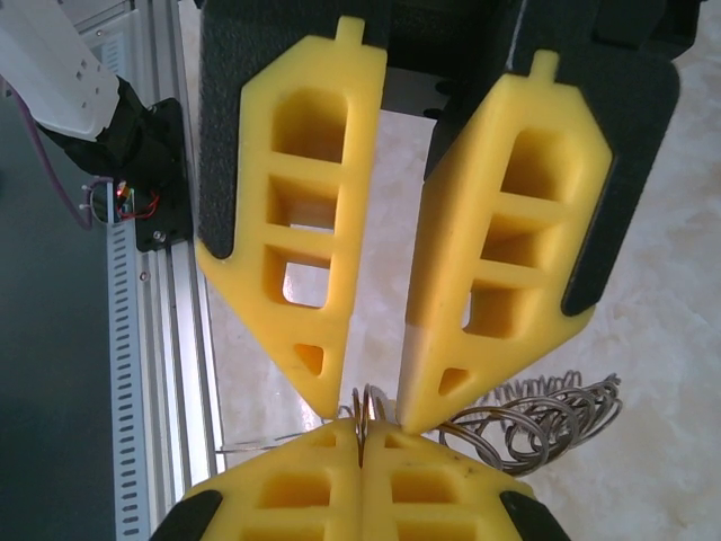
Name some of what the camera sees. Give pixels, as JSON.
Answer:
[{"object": "ring", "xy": [358, 401]}]

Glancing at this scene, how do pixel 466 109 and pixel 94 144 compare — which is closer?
pixel 466 109

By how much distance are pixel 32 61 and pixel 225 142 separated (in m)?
0.347

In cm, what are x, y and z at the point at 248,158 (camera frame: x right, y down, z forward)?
(-1.7, -1.8, 6.8)

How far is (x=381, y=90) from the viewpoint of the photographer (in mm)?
65

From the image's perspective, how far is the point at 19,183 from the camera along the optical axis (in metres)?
0.610

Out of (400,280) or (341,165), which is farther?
(400,280)

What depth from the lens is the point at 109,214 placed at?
0.549 meters

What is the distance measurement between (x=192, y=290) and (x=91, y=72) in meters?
0.224

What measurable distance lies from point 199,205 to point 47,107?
389 millimetres

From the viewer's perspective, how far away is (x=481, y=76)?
0.077 m

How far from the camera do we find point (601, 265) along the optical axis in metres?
0.072

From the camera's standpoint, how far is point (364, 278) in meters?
0.434

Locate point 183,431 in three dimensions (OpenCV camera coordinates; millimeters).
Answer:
(-179, 157, 445)

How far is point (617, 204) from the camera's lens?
6.9 cm

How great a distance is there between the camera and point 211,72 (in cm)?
6.4

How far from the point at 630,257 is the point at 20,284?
688mm
